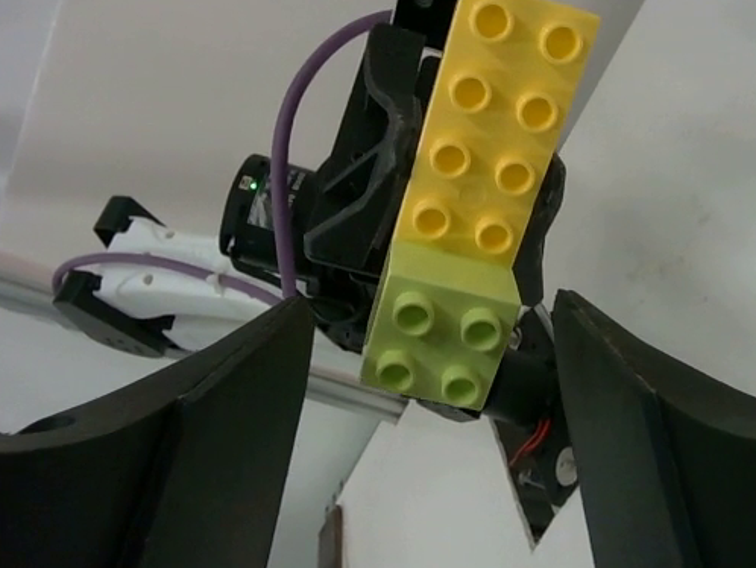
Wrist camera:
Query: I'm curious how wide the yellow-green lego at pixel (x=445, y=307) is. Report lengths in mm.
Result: about 31 millimeters
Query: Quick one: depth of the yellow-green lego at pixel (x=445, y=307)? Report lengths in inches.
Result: about 5.2 inches
